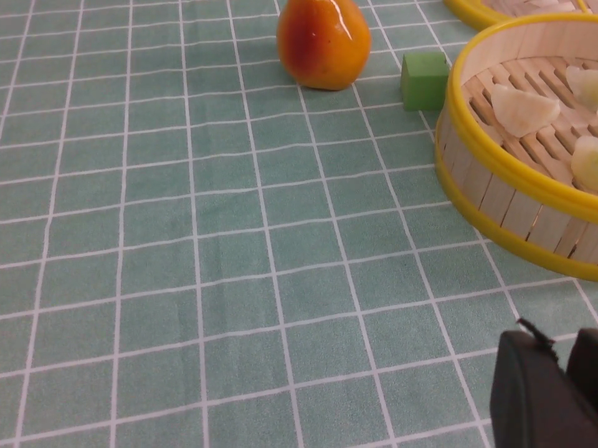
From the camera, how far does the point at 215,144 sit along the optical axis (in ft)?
1.489

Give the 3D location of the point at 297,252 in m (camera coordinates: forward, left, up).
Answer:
(0.378, 0.001, -0.020)

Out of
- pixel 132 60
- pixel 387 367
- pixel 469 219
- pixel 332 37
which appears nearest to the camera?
pixel 387 367

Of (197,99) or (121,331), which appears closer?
(121,331)

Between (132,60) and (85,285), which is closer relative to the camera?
(85,285)

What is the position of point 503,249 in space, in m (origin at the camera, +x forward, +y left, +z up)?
(0.374, -0.138, -0.018)

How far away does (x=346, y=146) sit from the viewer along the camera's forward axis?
17.61 inches

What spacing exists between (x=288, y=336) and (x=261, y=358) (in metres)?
0.020

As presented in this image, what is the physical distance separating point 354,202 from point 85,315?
0.632 ft

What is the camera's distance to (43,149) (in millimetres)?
455

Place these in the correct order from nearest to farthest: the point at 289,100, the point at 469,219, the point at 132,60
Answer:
the point at 469,219 < the point at 289,100 < the point at 132,60

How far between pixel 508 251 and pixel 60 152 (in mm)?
345

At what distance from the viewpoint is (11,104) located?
1.621ft

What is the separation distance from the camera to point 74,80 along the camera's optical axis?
1.691ft

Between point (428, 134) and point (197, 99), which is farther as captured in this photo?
point (197, 99)

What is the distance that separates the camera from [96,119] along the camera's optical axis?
0.478m

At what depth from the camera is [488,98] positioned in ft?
1.444

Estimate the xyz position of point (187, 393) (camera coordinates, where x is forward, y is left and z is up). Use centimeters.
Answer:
(31.6, 6.2, -9.4)

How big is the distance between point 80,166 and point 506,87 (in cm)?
33.0

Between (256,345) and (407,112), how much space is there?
245 millimetres

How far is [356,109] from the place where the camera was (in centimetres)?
47.8

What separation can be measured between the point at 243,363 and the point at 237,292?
0.049 metres

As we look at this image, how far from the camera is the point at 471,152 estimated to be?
1.187 ft
